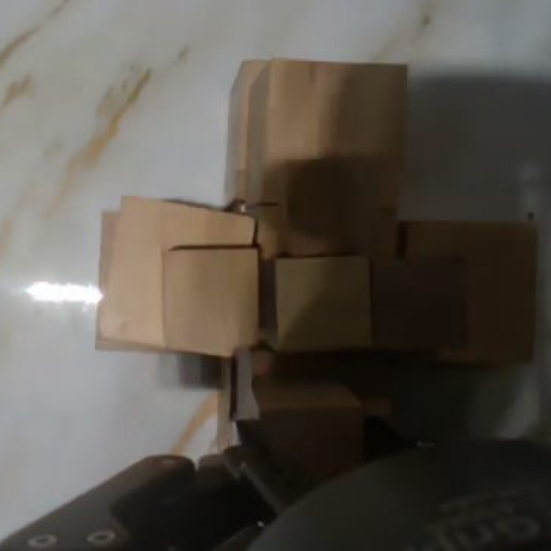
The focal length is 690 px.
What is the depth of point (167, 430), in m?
0.35
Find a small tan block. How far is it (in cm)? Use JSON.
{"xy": [208, 274], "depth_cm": 23.5}
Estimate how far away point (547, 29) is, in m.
0.34
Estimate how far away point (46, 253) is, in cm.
34.0
